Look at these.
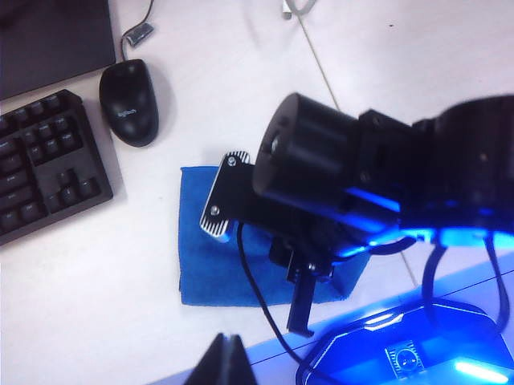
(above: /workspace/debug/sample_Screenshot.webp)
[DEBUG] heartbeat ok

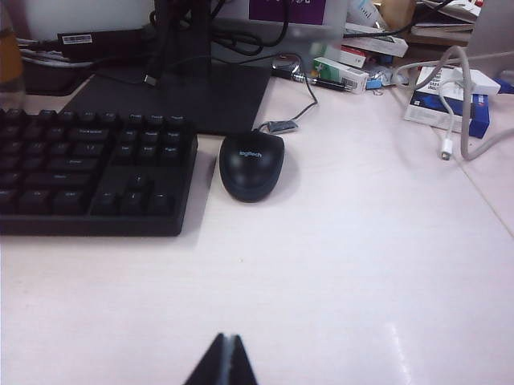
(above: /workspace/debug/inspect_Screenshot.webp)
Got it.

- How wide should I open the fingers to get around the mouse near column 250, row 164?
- 5.8 cm
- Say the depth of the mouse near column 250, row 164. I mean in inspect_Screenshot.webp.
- 32.1 cm
